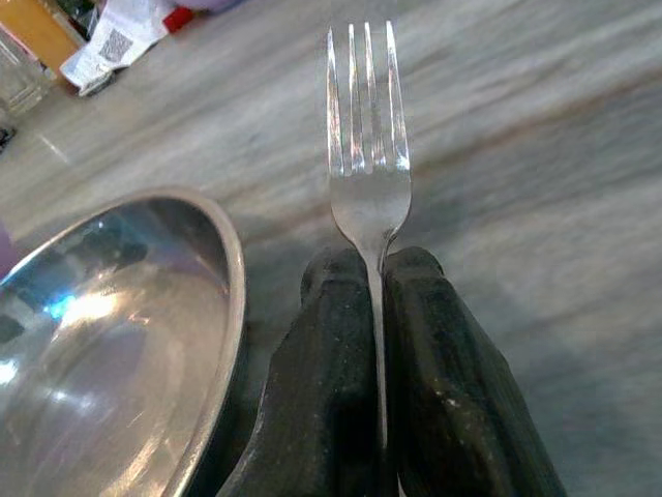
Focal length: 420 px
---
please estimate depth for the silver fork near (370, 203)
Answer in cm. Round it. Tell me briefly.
Approximately 13 centimeters.

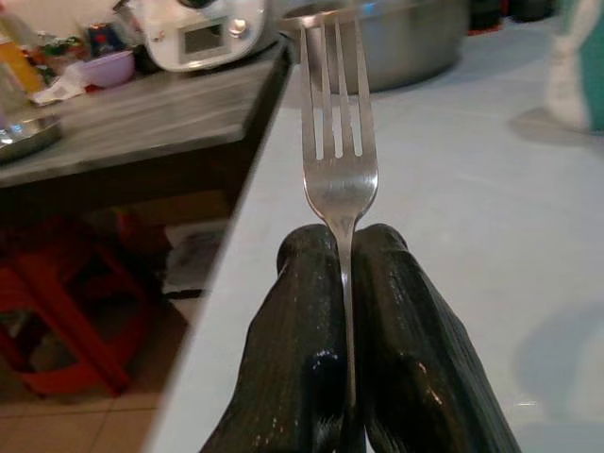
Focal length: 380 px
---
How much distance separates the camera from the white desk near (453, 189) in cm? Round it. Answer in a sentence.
Its depth is about 26 centimeters.

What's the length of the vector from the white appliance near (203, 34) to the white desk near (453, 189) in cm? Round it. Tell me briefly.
73 centimeters or so.

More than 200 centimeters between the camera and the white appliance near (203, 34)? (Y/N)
N

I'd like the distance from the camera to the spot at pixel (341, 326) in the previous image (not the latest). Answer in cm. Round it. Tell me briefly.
Maybe 7 centimeters.

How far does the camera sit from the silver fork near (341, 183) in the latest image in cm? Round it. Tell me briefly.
Depth: 12 centimeters.

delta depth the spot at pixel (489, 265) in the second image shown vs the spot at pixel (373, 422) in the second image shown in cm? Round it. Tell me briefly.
13 centimeters, approximately.

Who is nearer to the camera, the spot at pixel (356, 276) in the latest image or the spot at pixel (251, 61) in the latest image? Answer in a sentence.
That would be the spot at pixel (356, 276) in the latest image.

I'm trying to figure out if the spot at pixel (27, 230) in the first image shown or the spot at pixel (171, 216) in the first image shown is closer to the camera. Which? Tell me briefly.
the spot at pixel (171, 216) in the first image shown

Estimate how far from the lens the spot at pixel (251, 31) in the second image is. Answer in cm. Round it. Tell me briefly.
78 centimeters, roughly.

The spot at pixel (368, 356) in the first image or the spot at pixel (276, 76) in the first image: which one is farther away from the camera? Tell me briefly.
The spot at pixel (276, 76) in the first image.

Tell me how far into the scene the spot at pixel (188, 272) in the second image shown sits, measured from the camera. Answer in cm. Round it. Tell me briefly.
Somewhere near 102 centimeters.

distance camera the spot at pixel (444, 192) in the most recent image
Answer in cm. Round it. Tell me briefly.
Somewhere near 26 centimeters.

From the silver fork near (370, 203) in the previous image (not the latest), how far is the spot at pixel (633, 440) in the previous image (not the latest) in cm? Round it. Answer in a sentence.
That's roughly 8 centimeters.

